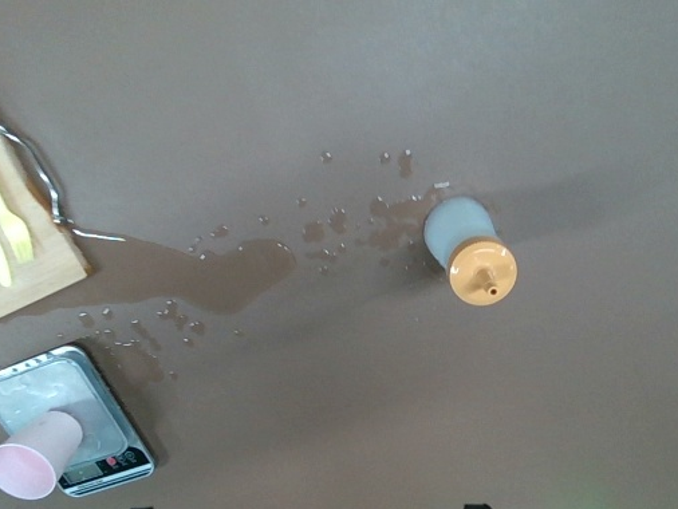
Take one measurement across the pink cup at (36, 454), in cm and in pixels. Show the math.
Actual size ≈ 6.9 cm
Edges: (20, 431), (55, 481)
Size in pixels = √((55 - 20)² + (481 - 431)²) = 61 px
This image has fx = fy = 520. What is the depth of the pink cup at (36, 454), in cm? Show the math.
Depth = focal length · actual size / size in pixels = 520 · 6.9 / 61 = 58.8 cm
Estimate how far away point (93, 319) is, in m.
0.627
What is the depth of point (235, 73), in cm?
50.9
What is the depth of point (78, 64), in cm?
51.5
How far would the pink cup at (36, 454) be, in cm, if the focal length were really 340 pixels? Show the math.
Depth = focal length · actual size / size in pixels = 340 · 6.9 / 61 = 38.5 cm
